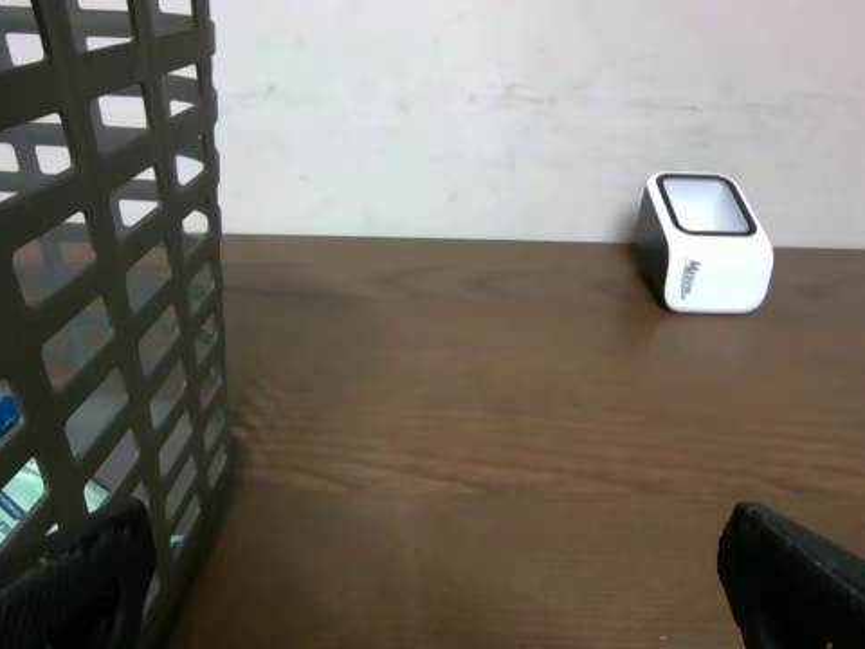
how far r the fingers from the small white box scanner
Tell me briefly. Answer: My estimate: 445 mm.
